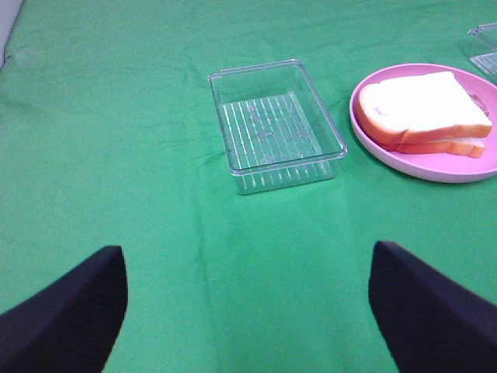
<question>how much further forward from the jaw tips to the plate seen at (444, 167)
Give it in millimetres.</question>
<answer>329</answer>
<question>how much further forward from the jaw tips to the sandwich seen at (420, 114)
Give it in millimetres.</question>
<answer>339</answer>
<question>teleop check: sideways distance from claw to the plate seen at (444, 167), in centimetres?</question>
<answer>right: 24.1</answer>
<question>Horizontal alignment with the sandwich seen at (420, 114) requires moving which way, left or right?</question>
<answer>right</answer>
